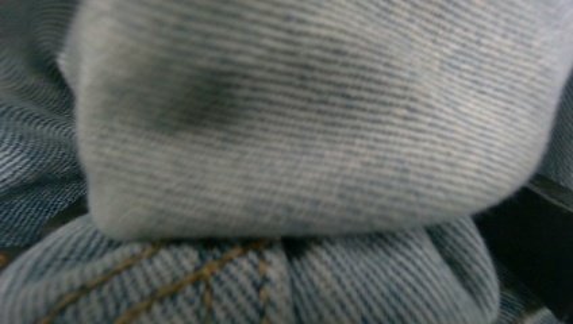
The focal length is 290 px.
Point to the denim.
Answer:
(318, 127)

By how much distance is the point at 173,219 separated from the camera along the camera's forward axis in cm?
5.4
